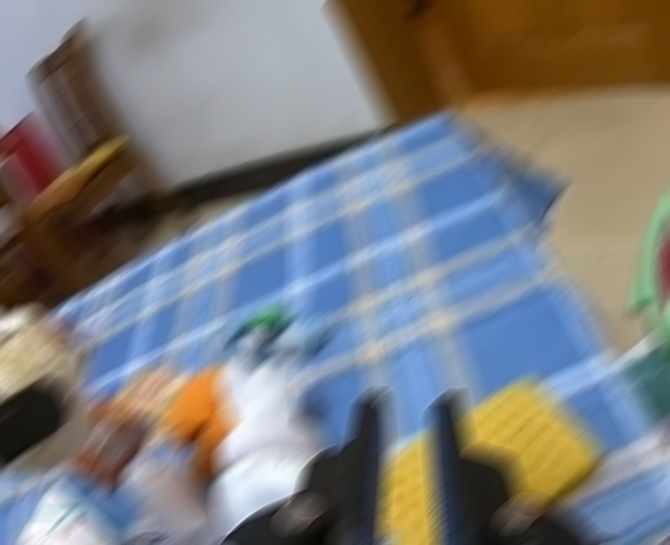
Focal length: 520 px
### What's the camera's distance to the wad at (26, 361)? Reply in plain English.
Roughly 166 mm from the viewpoint.

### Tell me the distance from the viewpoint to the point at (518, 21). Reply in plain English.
1407 mm from the camera.

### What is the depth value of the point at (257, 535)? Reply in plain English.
Its depth is about 71 mm.

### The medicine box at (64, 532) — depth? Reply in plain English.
About 258 mm.

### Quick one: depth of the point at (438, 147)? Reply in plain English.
Roughly 416 mm from the viewpoint.

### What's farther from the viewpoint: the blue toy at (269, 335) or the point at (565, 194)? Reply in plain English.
The point at (565, 194) sits farther back.

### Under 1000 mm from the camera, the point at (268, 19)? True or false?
false

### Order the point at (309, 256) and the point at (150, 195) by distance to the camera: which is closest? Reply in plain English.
Looks like the point at (309, 256).

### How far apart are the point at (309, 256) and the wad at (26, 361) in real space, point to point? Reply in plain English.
Straight line: 238 mm.

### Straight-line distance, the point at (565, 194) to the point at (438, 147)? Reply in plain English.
Around 873 mm, point to point.

